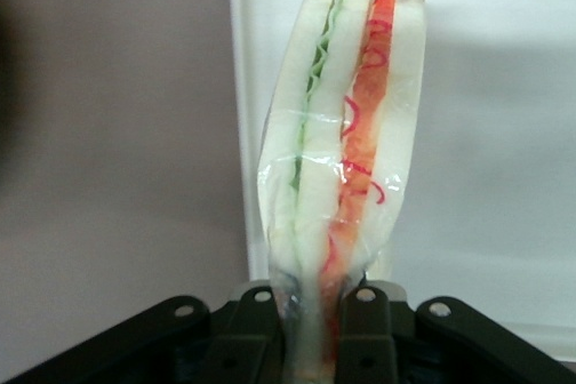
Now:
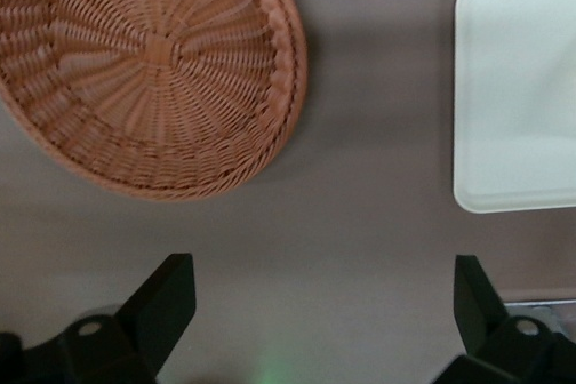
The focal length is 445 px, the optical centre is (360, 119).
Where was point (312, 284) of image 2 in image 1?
out of view
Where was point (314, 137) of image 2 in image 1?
[43, 181]
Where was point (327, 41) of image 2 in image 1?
[44, 29]
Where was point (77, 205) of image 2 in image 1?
out of view
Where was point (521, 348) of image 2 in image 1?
on the gripper
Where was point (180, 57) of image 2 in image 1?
out of view
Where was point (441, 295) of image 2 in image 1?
out of view
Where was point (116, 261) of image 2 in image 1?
out of view
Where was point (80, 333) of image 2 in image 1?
on the gripper
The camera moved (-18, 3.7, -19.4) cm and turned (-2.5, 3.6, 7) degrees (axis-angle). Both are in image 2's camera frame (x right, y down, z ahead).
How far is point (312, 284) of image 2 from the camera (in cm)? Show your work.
In image 1: out of view, so can't triangulate
Depth ≈ 55.8 cm
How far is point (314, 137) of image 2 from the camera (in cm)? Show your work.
In image 1: (43, 181)
Lens distortion: small
Corrected for the turn = (43, 181) rotated by (2.5, -3.6, -7) degrees = (11, 205)
Parallax in x = 11 − 314 = -303 px
Pixels from centre = 11 − 360 = -349 px
Depth = (focal length × move right − pixels from centre × move ahead) / parallax = (445 × (-18) − (-349) × (-19.4)) / (-303) = (-8010 − 6770.6) / (-303) = -14780.6 / (-303) = 48.8 cm
